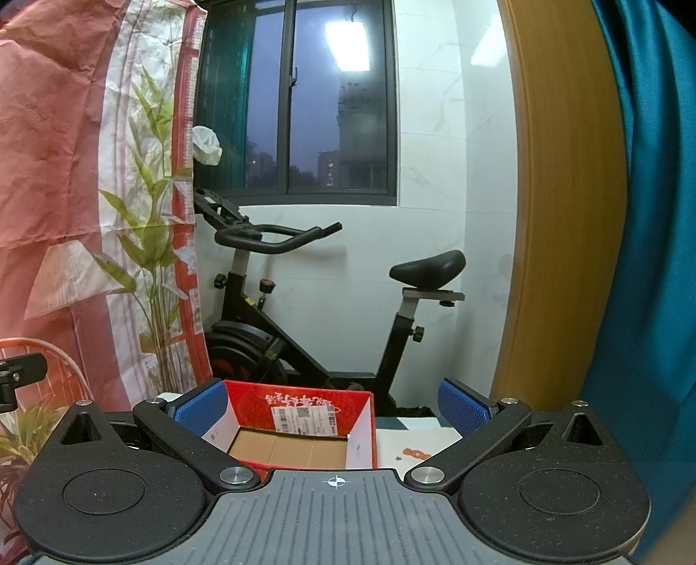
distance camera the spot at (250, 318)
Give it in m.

Approximately 1.120 m.

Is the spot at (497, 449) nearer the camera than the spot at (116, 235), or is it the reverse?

The nearer one is the spot at (497, 449).

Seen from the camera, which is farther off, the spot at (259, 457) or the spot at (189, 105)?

The spot at (189, 105) is the more distant one.

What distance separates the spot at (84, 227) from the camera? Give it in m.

That's 0.496 m.

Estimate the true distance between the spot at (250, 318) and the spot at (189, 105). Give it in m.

About 0.752 m.

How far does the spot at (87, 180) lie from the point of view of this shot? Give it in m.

0.482 m.

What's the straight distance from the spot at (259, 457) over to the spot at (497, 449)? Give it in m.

Close to 0.614 m.

